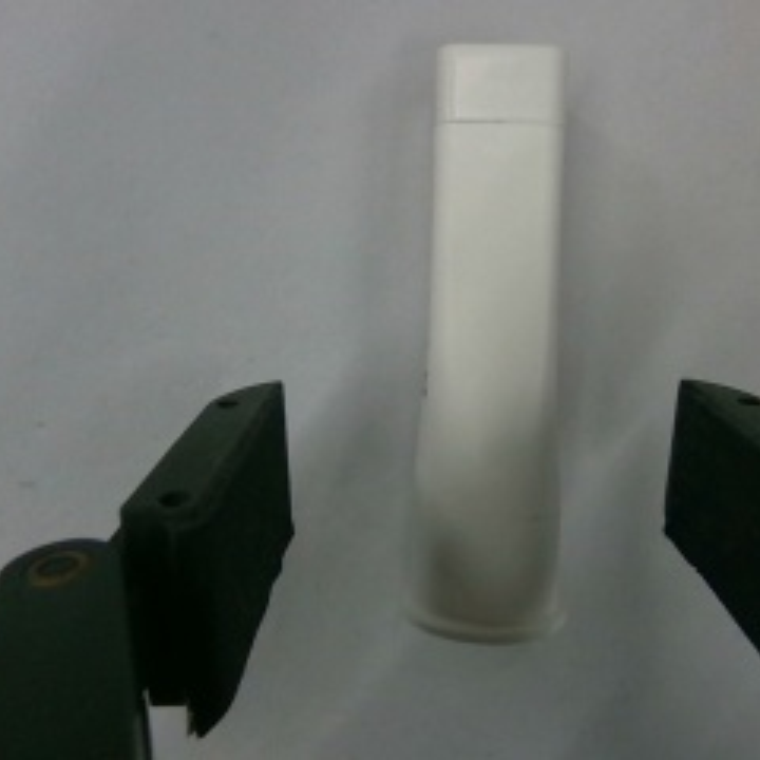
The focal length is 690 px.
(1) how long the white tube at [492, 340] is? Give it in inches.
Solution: 3.9 inches
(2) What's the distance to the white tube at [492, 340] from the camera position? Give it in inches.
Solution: 4.4 inches
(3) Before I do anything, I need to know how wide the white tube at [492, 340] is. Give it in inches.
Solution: 0.8 inches
